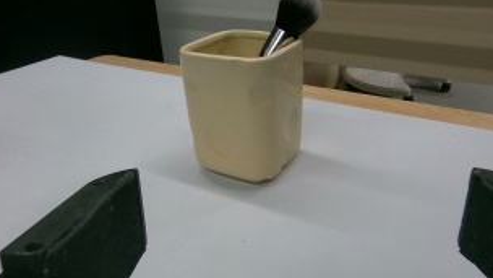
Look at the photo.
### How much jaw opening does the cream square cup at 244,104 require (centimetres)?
9.5 centimetres, roughly.

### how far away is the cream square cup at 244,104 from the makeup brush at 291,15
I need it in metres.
It's about 0.082 metres.

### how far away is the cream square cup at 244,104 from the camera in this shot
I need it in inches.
10.2 inches.

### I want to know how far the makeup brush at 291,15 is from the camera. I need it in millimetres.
275 millimetres or so.

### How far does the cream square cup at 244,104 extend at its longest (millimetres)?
Around 133 millimetres long.

